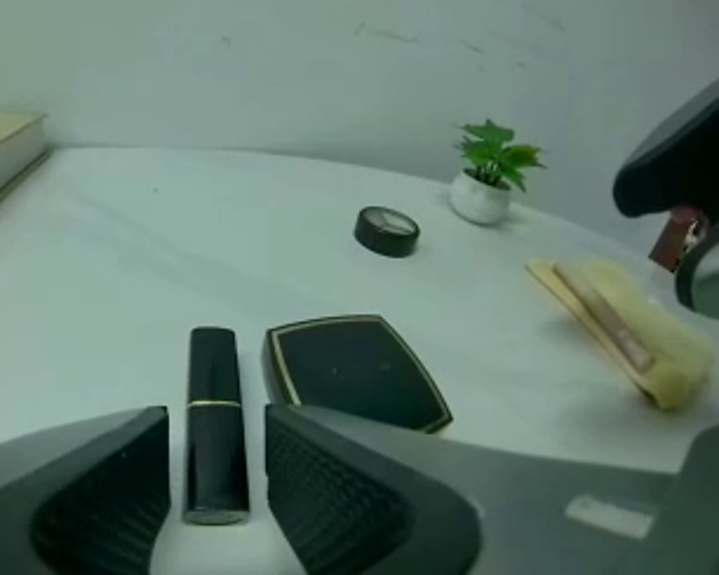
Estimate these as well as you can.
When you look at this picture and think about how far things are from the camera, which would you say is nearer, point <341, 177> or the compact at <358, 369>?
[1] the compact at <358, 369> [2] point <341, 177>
[1]
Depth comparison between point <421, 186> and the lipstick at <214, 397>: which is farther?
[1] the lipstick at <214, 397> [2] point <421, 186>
[2]
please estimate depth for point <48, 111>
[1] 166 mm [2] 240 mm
[2]
